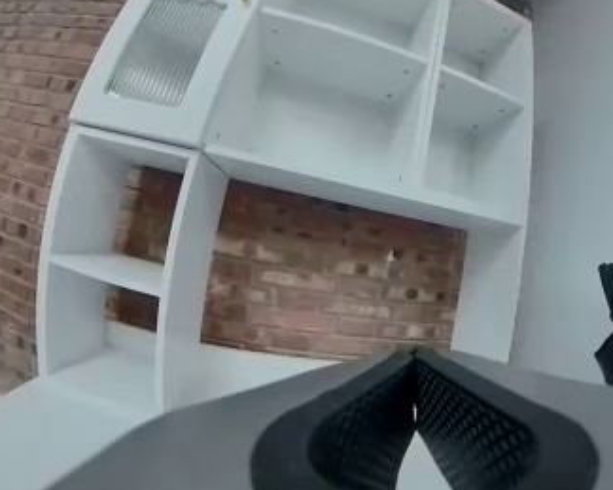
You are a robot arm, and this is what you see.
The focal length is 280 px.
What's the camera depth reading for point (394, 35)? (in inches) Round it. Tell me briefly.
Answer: 29 inches from the camera.
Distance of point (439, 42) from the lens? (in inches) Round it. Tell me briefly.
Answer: Its depth is about 20 inches.
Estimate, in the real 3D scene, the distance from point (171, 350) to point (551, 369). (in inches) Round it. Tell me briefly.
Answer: Looks like 40 inches.
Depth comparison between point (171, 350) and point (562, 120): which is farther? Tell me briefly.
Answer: Point (562, 120), it's more distant.
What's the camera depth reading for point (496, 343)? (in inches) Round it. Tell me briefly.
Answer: Point (496, 343) sits about 23 inches away.
